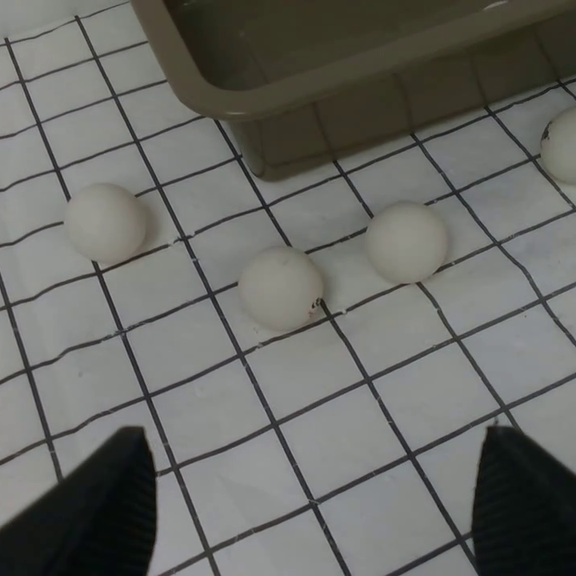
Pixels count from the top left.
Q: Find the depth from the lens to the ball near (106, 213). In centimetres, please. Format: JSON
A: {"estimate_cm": 36}
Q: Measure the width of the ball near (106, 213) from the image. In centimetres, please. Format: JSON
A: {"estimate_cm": 4}
